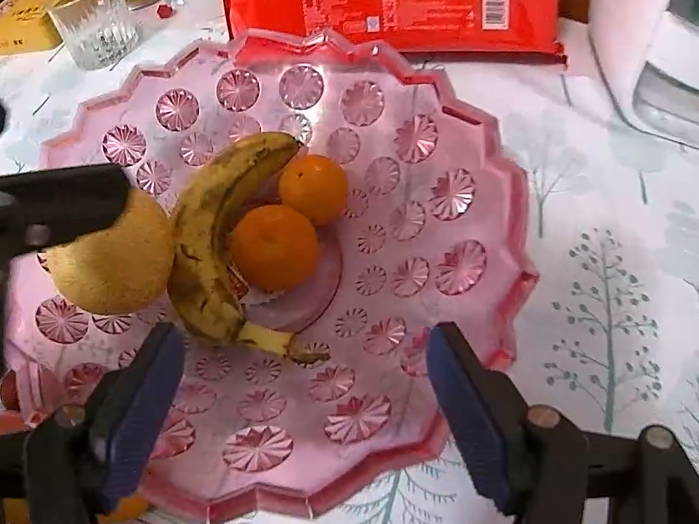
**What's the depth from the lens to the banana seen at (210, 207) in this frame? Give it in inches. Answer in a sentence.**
From where the picture was taken, the banana seen at (210, 207) is about 9.6in away.

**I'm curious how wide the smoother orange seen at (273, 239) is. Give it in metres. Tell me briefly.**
In reality, the smoother orange seen at (273, 239) is 0.046m wide.

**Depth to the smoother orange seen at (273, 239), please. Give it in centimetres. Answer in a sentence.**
The distance from the camera to the smoother orange seen at (273, 239) is 22.1cm.

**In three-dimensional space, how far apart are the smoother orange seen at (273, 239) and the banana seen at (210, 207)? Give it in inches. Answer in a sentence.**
Going straight from the smoother orange seen at (273, 239) to the banana seen at (210, 207) covers 1.8in.

